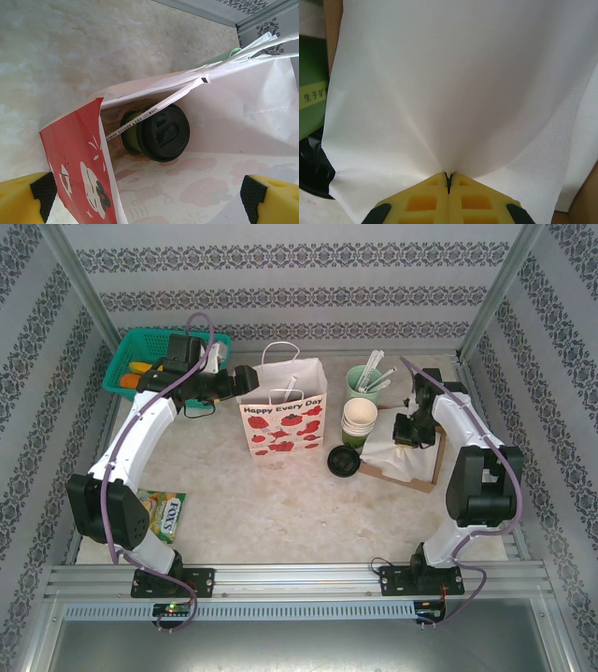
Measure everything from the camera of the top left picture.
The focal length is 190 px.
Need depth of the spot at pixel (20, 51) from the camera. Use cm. 29
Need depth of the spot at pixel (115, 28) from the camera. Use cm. 40
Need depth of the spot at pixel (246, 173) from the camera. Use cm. 21
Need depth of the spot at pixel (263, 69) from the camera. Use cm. 21
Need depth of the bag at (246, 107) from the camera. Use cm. 24
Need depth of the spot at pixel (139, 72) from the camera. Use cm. 41
